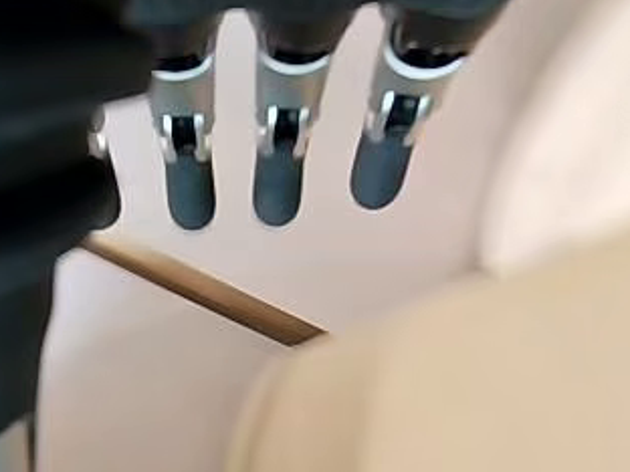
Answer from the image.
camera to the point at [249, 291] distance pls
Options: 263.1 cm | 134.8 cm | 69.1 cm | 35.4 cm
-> 69.1 cm
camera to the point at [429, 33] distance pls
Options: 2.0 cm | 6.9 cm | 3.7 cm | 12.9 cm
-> 12.9 cm
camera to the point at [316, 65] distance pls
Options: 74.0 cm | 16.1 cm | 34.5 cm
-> 16.1 cm
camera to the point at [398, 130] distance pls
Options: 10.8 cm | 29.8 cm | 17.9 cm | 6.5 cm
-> 17.9 cm
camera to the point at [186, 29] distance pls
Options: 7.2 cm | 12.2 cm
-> 12.2 cm
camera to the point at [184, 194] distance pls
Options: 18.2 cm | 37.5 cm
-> 18.2 cm
